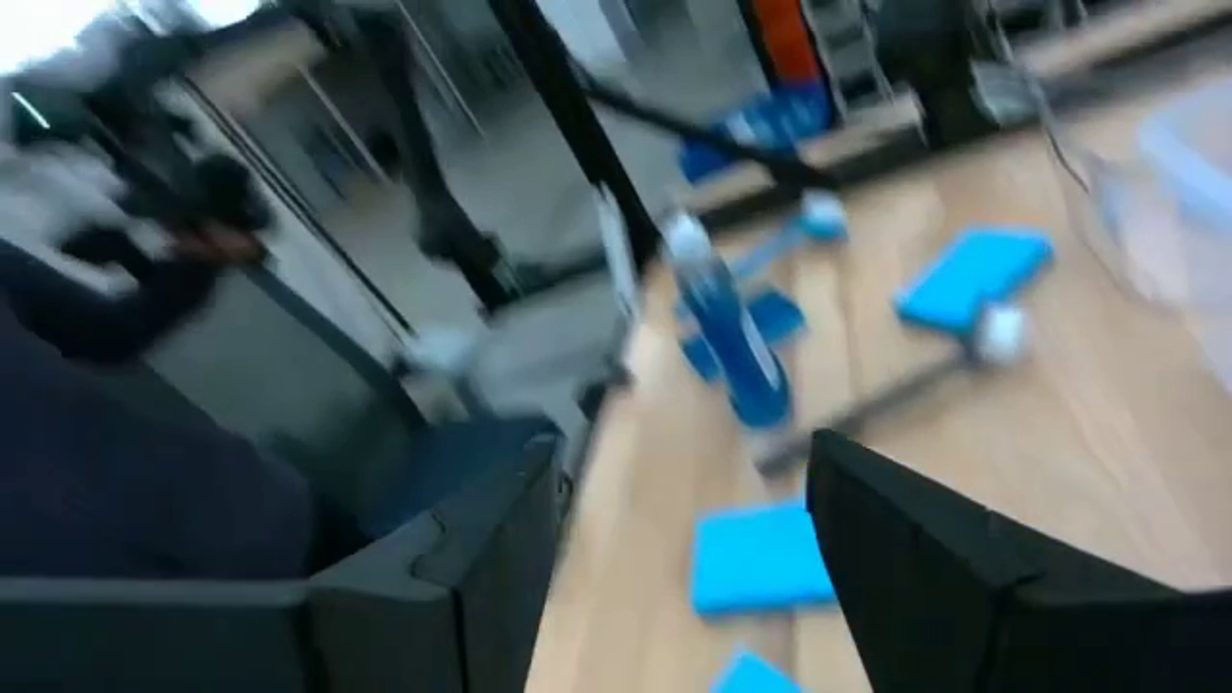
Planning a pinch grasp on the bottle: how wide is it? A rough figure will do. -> 35 mm.
